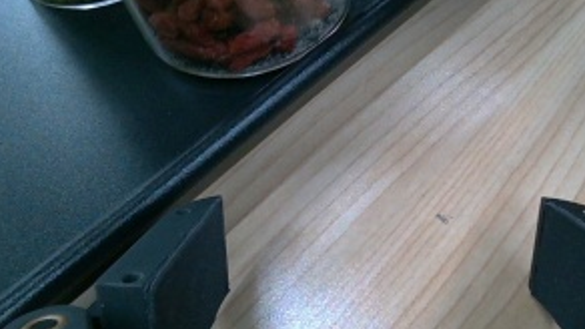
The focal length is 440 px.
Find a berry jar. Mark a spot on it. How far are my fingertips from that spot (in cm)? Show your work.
Where the fingertips would meet: at (377, 225), depth ~ 11.4 cm
Berry jar: at (233, 13), depth ~ 11.0 cm
Ahead = object depth - fingertip depth = 11.0 - 11.4 = -0.4 cm
Right of the fingertips ~ -3.7 cm
Down from the fingertips ~ -5.4 cm
Straight-line distance = sqrt(ahead**2 + right**2 + down**2) = sqrt((-0.4)**2 + (-3.7)**2 + (-5.4)**2) = 6.6 cm
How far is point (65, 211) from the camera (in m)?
0.110
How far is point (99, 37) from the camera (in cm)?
14.3
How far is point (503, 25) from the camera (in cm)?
15.0
